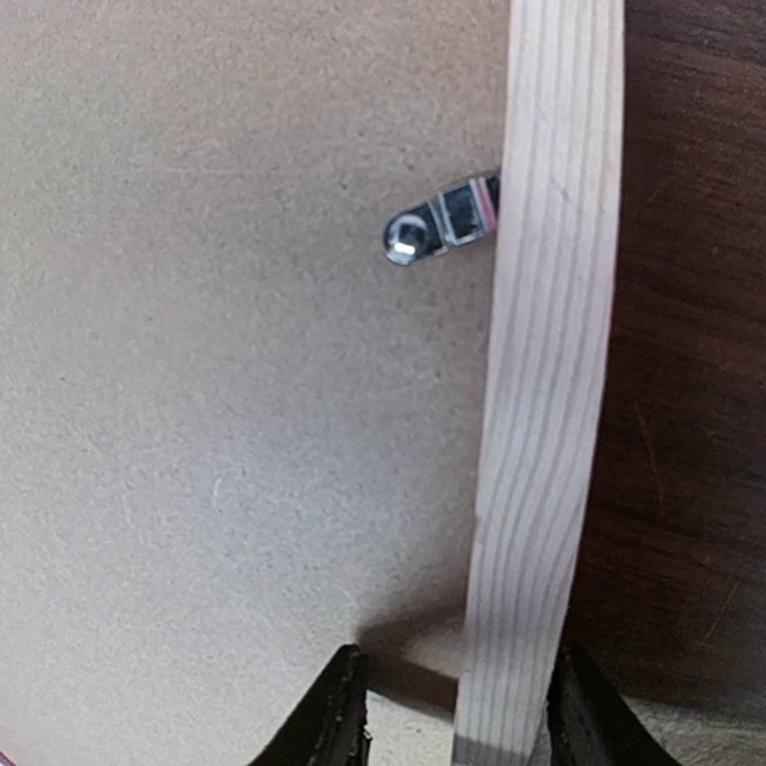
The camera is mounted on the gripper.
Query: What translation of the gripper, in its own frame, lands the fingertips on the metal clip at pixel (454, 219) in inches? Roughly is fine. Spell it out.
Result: left by zero inches, then up by three inches, then forward by one inch
